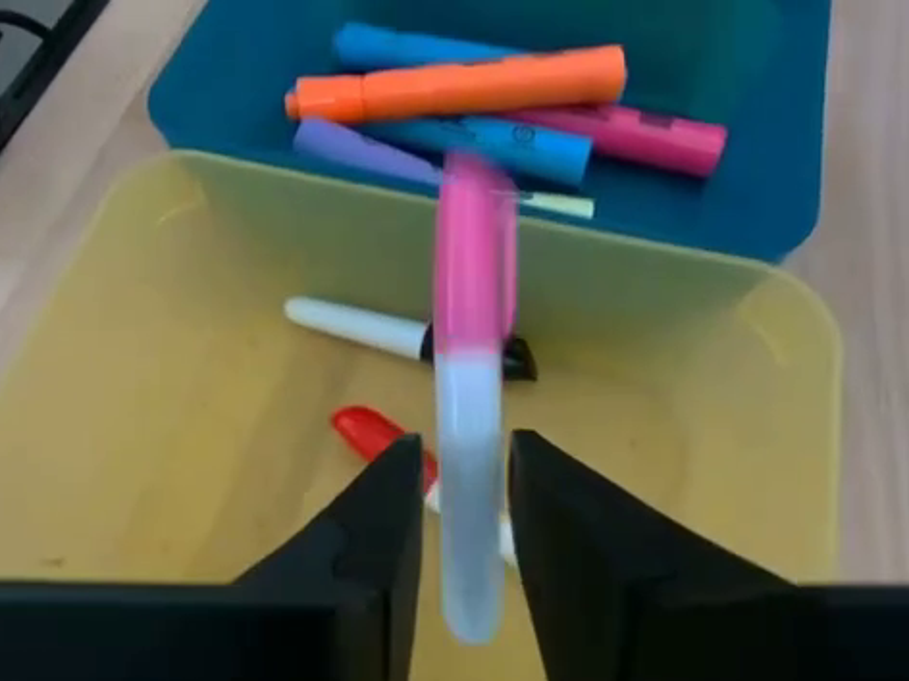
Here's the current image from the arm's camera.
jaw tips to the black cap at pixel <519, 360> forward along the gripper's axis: 9 cm.
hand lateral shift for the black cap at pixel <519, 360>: 3 cm to the right.
